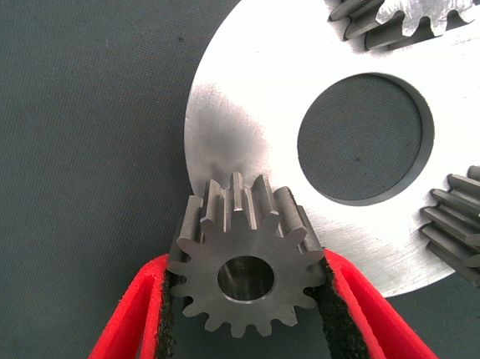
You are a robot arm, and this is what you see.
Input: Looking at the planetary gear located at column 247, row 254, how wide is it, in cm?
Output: Roughly 3.9 centimeters
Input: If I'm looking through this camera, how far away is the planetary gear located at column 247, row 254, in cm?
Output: Roughly 8.0 centimeters
